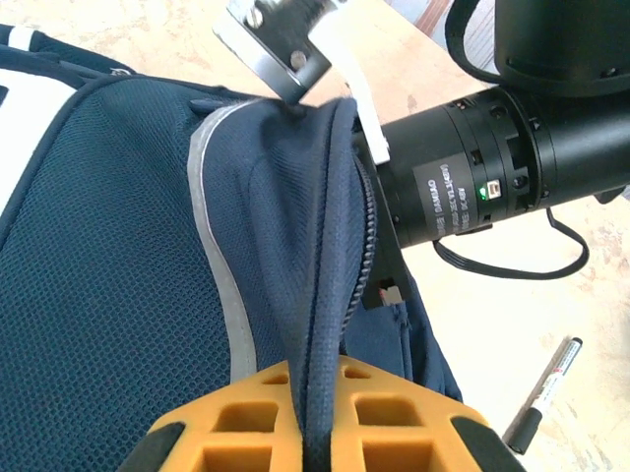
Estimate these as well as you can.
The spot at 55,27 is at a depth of 0.349m.
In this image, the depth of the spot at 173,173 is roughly 0.155m.
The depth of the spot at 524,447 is 0.290m.
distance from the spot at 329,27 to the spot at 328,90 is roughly 0.322m
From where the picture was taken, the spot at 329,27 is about 0.126m away.
